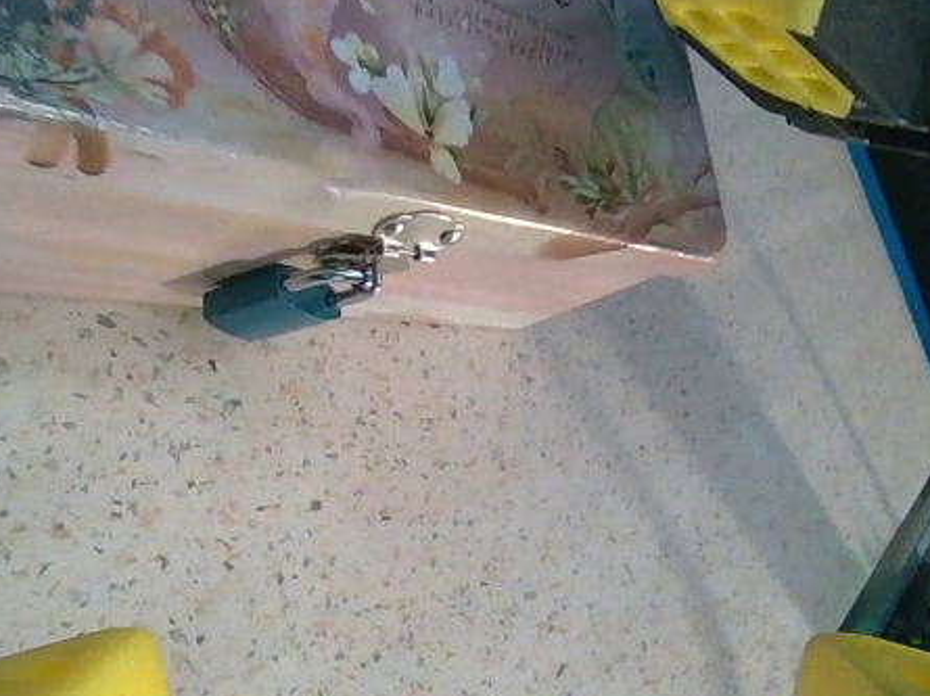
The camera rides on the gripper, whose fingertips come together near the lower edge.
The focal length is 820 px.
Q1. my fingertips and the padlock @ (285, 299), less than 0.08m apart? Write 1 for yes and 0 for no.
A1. 0

